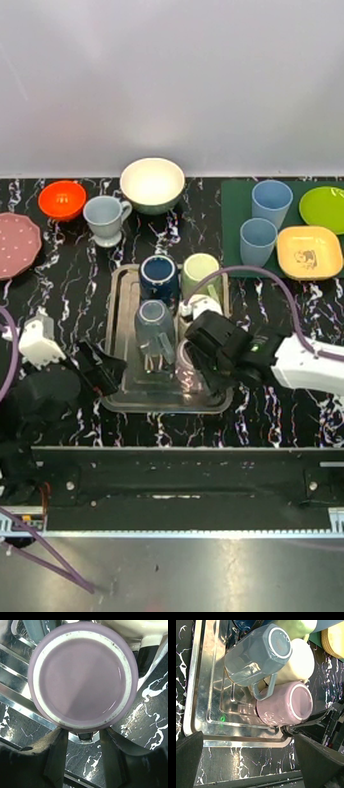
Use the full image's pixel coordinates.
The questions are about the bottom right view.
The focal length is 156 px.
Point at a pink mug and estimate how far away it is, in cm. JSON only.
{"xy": [285, 705], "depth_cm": 28.1}
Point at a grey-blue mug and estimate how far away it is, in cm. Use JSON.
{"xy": [255, 656], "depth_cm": 23.4}
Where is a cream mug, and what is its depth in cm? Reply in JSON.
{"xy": [299, 664], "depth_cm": 29.9}
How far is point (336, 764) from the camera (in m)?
0.08
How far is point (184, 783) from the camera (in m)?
0.11
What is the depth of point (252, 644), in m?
0.23
